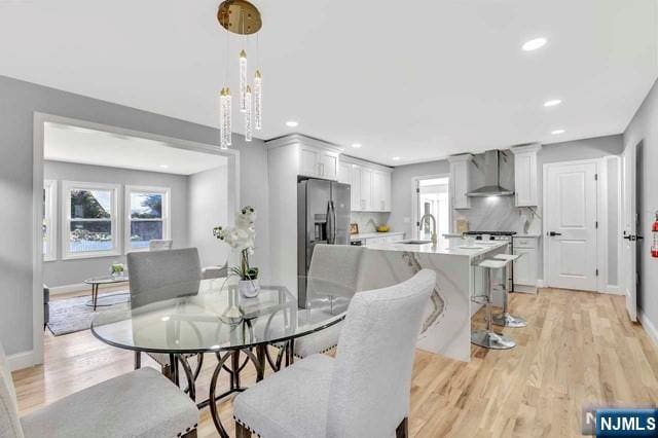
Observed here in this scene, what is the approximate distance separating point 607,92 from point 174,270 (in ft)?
13.8

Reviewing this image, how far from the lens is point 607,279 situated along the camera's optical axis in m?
4.67

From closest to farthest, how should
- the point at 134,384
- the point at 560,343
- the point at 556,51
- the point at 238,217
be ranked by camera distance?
the point at 134,384
the point at 238,217
the point at 556,51
the point at 560,343

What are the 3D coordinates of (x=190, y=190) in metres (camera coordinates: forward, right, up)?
(7.37, -3.29, 0.67)

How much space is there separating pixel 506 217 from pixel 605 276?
1.59 metres

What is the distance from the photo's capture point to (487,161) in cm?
563

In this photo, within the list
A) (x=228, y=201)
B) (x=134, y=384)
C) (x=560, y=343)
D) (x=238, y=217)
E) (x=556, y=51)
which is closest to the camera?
(x=134, y=384)

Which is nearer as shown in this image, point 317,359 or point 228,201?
point 317,359

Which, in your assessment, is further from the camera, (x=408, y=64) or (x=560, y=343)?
(x=560, y=343)

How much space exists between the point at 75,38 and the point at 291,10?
1.44 m

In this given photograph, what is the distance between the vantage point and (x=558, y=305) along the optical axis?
4.07 meters

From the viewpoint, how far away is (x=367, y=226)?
673 centimetres

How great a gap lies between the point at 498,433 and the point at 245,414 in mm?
1417

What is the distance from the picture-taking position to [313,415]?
42.7 inches

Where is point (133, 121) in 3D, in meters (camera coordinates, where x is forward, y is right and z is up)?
(3.18, -2.01, 1.00)

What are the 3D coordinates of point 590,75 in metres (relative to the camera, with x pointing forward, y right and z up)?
(2.61, 2.20, 1.21)

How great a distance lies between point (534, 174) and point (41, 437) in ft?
19.8

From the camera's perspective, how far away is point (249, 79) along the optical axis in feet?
8.52

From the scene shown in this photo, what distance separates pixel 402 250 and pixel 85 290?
19.7 ft

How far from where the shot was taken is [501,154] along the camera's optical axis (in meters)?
5.51

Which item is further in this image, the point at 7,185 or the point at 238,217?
the point at 7,185

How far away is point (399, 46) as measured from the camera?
6.98 feet

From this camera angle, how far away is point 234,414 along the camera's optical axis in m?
1.20
